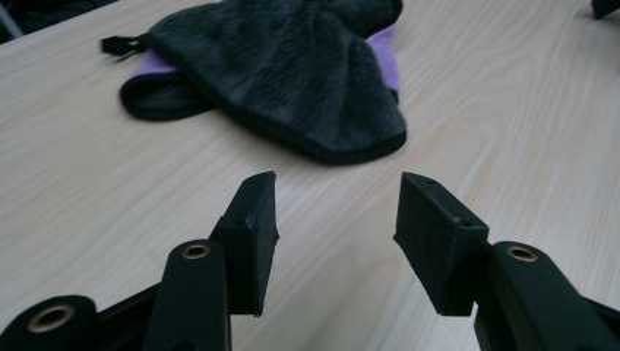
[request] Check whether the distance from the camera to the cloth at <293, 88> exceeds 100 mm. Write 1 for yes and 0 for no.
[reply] 1
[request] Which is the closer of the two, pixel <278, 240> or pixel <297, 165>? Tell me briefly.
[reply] Pixel <278, 240>, it seems.
